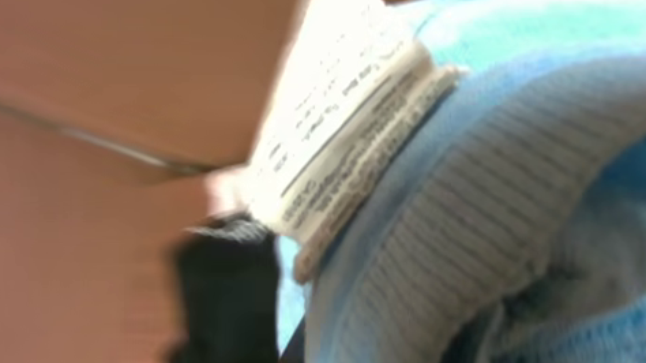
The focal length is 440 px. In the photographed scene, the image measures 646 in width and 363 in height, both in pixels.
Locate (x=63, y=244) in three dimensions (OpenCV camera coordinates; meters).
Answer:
(-0.302, 0.074, 0.548)

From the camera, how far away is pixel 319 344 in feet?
0.235

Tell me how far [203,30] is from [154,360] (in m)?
0.416

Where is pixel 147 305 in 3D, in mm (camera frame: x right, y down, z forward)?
(-219, 156, 582)

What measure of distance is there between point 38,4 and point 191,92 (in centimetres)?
12.2

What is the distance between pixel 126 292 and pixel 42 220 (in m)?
0.141

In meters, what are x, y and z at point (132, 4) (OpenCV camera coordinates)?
(-0.119, -0.111, 0.288)

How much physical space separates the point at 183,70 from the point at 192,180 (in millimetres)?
269

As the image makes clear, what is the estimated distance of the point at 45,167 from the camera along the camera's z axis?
0.537m

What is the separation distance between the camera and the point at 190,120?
0.458 m

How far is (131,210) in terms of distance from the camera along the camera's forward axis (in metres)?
0.628

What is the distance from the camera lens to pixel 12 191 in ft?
1.664

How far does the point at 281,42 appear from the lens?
0.313 meters

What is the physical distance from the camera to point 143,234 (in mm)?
628

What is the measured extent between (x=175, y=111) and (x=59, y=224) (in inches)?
9.05

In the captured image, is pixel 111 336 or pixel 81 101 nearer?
pixel 81 101

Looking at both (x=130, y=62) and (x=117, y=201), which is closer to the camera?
(x=130, y=62)

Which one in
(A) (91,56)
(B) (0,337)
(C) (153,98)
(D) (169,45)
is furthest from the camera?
(B) (0,337)

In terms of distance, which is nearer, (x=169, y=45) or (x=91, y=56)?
(x=169, y=45)

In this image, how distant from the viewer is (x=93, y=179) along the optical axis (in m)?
0.586

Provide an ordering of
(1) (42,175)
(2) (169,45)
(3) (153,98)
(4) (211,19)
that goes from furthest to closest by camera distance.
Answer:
(1) (42,175) > (3) (153,98) > (2) (169,45) > (4) (211,19)

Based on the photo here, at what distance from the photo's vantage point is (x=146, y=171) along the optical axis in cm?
65.3

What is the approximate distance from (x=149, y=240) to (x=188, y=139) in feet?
0.599
